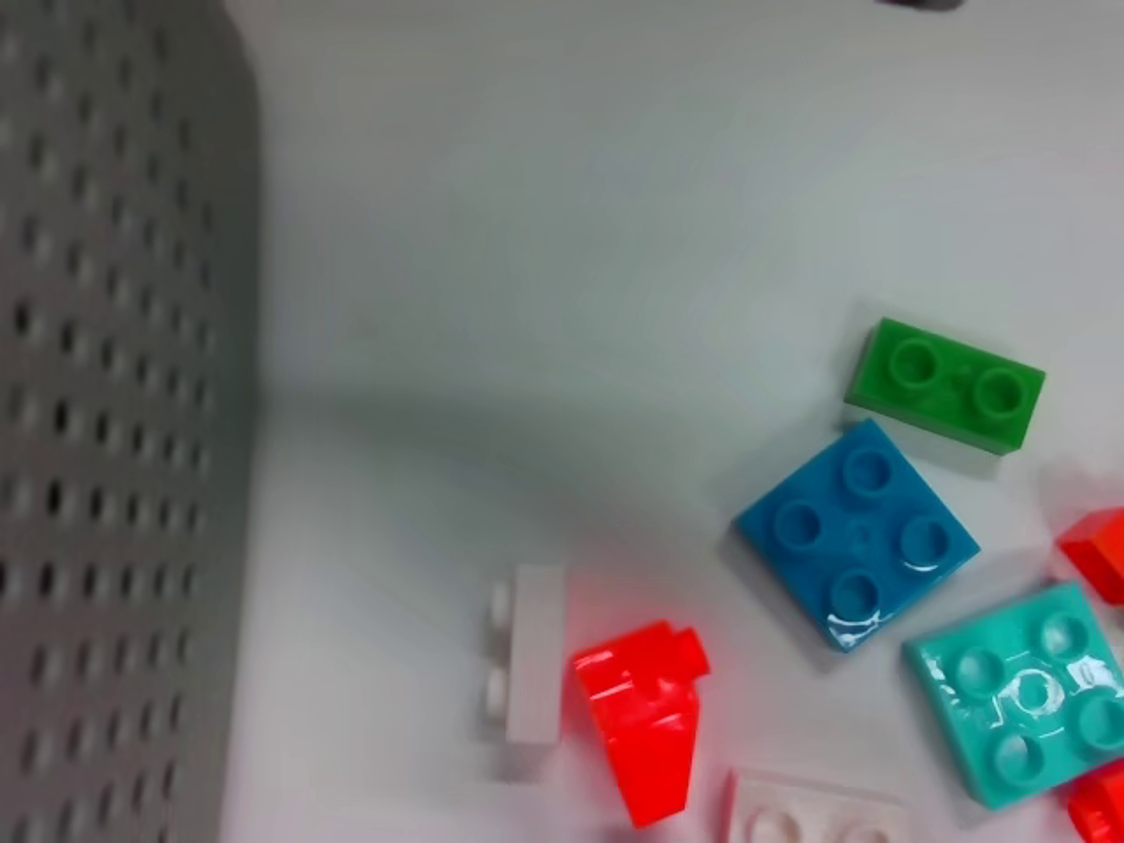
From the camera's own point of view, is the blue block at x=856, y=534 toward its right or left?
right

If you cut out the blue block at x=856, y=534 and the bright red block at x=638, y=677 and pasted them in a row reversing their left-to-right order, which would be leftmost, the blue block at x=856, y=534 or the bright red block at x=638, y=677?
the blue block

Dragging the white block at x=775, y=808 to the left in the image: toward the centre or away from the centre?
toward the centre

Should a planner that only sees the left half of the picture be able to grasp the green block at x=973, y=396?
no

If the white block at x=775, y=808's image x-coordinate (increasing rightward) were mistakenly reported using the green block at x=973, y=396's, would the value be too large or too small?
too large

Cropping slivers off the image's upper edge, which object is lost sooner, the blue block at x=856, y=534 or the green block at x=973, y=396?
the green block

